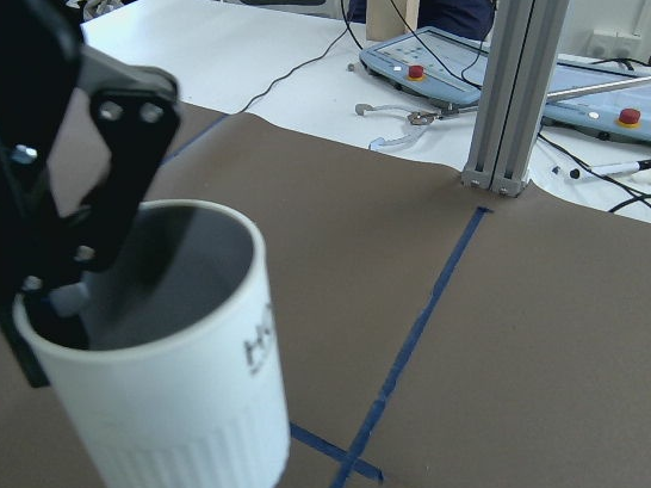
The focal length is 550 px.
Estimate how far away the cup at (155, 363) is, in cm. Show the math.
True size ~ 8.2 cm
Edges: (50, 378), (276, 347)
Apparent size = sqrt((276 - 50)**2 + (378 - 347)**2) = 228 px
Distance = focal length * true size / apparent size = 550 * 8.2 / 228 = 19.8 cm
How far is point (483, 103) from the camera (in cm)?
58.1
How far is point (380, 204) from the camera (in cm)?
64.0
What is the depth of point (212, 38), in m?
1.350
